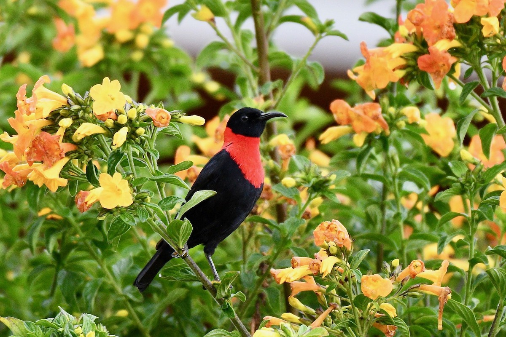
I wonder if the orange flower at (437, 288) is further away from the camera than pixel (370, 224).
no
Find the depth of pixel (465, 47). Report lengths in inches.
approximately 22.1 in
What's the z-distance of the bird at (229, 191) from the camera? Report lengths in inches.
approximately 23.1 in
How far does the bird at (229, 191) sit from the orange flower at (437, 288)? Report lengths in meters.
approximately 0.143 m
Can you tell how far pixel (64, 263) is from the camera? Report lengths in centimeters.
approximately 64.4 cm
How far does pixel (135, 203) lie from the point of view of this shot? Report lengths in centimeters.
approximately 50.1 cm
